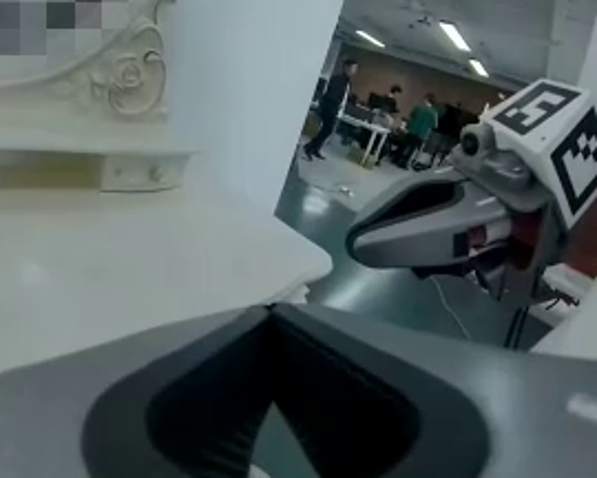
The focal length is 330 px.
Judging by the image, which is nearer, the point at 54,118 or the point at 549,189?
the point at 549,189

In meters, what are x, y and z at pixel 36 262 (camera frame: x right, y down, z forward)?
(-0.314, 0.045, 0.342)

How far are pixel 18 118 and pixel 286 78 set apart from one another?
0.750m

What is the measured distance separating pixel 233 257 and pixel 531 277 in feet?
1.329

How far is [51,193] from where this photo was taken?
0.448 metres

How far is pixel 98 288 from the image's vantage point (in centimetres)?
36.3

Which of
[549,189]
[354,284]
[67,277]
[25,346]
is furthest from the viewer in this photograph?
[354,284]

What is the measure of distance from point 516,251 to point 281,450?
1148 millimetres

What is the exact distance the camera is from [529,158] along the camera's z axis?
20.8 cm

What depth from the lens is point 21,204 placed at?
396 millimetres

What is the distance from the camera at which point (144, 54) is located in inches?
20.61

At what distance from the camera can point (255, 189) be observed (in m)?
1.125

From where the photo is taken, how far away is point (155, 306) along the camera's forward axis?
387mm

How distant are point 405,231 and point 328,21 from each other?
987 mm

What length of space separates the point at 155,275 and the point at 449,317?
2282 mm

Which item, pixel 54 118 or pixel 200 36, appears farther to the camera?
pixel 200 36

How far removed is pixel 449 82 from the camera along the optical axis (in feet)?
16.554

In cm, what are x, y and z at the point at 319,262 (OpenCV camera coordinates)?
(3.9, 4.3, 62.4)

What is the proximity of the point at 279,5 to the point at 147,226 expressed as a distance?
689 mm

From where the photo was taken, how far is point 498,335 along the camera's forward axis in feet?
7.382

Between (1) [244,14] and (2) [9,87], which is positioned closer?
(2) [9,87]

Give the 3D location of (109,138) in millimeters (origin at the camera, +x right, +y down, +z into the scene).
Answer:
(-320, -159, 488)

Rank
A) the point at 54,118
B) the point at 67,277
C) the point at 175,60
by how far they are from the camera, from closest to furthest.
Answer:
the point at 67,277
the point at 54,118
the point at 175,60
